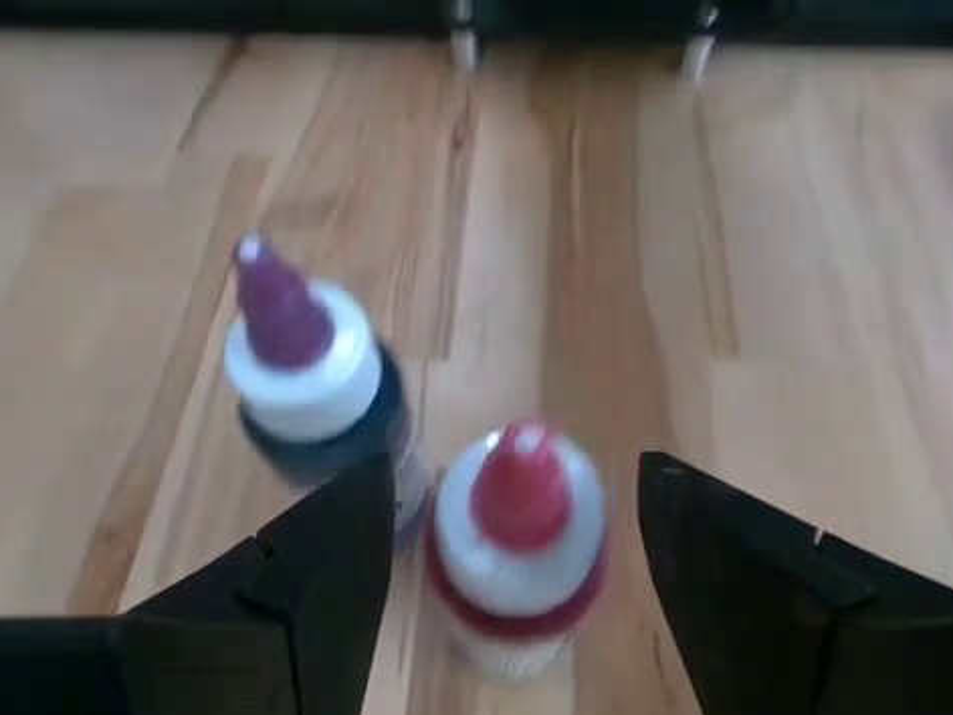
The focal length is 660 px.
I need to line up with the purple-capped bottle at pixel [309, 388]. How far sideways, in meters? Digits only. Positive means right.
-0.037

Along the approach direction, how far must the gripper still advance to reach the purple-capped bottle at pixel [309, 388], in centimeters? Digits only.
1.3

